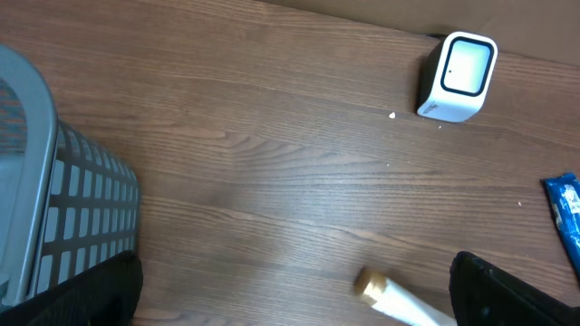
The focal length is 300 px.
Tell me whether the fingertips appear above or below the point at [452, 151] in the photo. Below
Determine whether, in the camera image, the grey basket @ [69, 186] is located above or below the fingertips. Above
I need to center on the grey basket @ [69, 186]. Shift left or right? Left
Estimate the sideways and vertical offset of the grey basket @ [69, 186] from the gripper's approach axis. Left 18.3 cm and down 5.0 cm
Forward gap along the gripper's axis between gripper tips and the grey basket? 13.7 cm
